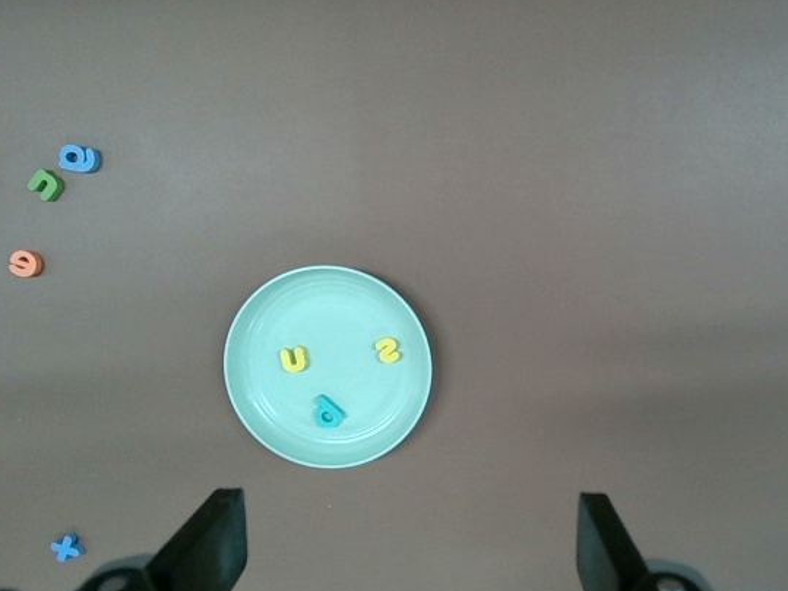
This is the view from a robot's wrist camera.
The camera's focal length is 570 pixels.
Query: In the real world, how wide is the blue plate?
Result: 20.0cm
